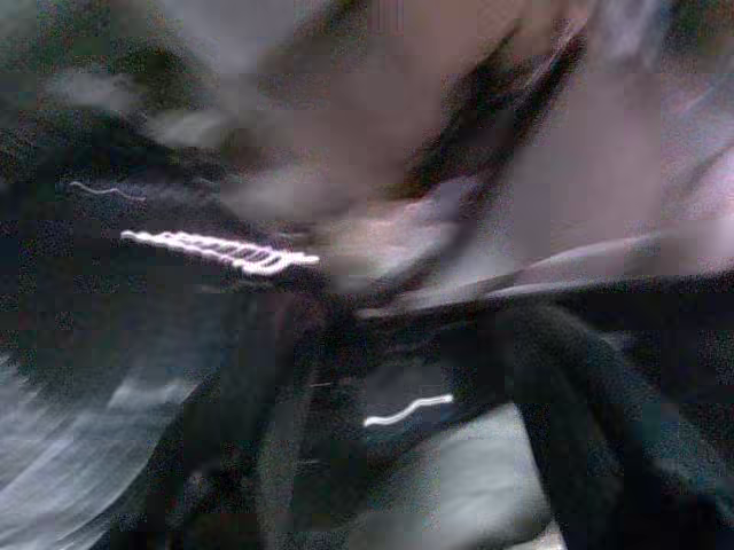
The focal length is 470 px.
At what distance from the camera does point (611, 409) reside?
0.213 feet

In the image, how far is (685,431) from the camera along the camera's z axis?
61 millimetres

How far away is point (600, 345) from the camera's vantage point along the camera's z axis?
75 mm

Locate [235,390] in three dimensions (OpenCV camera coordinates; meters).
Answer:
(-0.019, 0.016, 0.067)

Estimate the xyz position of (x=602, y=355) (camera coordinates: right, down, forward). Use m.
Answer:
(0.036, 0.012, 0.073)

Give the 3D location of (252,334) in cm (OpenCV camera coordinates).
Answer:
(-2.0, 1.0, 7.8)

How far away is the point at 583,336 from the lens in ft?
0.26

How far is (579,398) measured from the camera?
7.1 centimetres

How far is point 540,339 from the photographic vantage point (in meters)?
0.09

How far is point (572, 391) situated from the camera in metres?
0.07

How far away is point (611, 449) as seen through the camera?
6.3cm

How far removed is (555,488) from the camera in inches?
3.06
